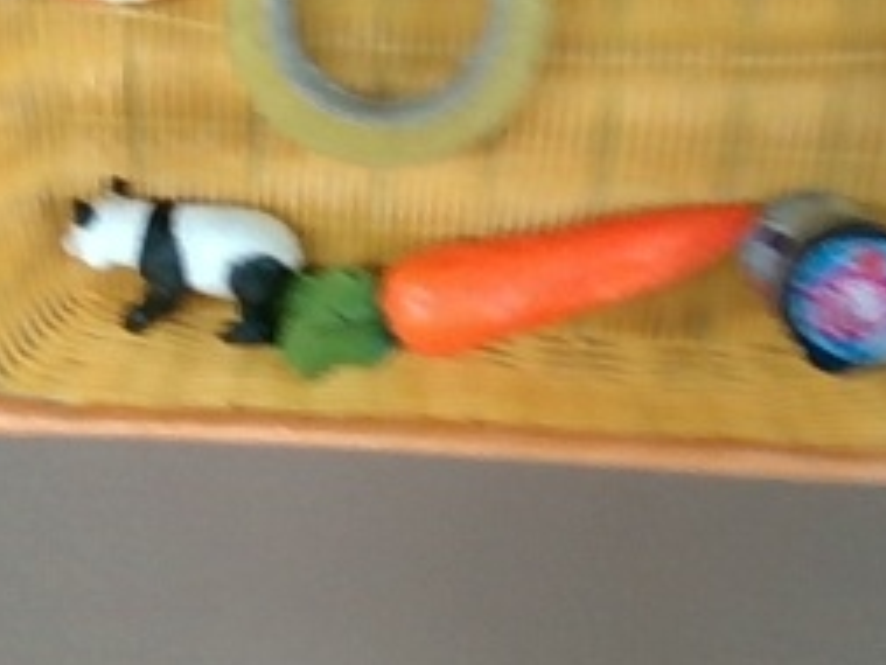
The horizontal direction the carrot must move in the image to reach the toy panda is left.
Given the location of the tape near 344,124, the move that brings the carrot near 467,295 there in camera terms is 4.5 centimeters to the left, 6.1 centimeters up and 2.9 centimeters back.
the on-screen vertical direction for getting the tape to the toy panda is down
